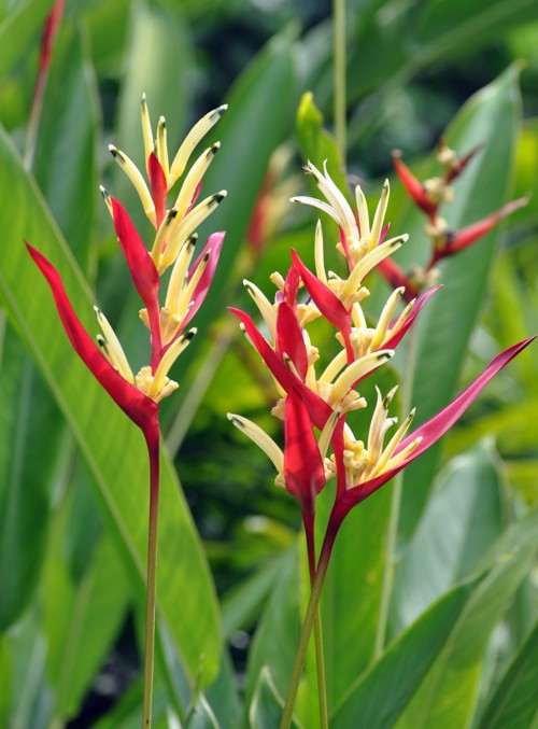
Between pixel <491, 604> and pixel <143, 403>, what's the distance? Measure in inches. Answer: 13.2 inches
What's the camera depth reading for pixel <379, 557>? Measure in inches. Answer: 38.0 inches
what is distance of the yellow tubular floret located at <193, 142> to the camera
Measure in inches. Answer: 25.7 inches
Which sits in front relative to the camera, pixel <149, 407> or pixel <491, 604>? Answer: Pixel <149, 407>
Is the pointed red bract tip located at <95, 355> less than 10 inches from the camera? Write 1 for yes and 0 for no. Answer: 0
